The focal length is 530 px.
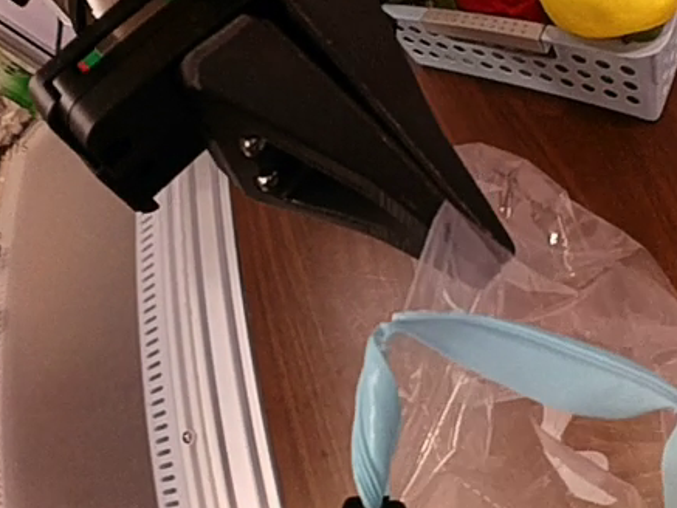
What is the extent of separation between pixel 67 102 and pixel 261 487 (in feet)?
1.029

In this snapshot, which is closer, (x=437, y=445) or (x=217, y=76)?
(x=217, y=76)

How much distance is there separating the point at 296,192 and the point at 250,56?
0.048 meters

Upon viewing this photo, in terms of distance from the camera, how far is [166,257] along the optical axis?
1.561ft

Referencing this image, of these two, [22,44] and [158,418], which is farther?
[22,44]

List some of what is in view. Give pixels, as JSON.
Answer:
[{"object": "light-blue zipper", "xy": [538, 361]}, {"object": "lattice basket", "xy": [553, 53]}, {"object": "zip-top bag", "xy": [584, 296]}]

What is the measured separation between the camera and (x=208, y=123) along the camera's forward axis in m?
0.122

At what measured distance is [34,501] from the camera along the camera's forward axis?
1.611 ft

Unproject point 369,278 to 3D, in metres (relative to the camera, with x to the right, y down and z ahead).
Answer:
(0.021, 0.016, 0.351)

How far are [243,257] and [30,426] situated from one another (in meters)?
0.375

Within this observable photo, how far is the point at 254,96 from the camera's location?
0.330 ft

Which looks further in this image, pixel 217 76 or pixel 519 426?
pixel 519 426

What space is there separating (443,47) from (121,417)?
1.356 ft

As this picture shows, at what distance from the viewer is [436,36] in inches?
12.57

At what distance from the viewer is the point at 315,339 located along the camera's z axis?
0.358 meters

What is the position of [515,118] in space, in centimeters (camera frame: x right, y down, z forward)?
(11.7, -9.1, 33.0)

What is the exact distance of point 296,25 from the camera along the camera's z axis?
4.15 inches

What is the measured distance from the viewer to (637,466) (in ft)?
0.722
